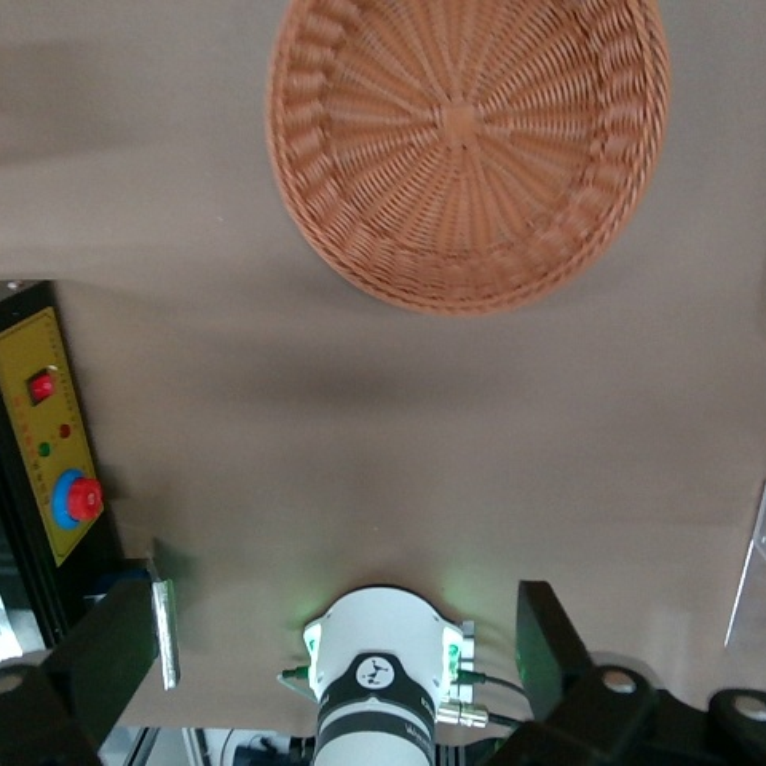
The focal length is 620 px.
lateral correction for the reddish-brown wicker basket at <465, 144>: Right
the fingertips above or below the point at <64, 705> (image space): Above
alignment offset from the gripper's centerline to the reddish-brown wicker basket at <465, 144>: 7.8 cm to the right / 19.2 cm up
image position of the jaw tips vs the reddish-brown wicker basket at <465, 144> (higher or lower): Lower
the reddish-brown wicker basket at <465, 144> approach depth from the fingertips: 36.9 cm
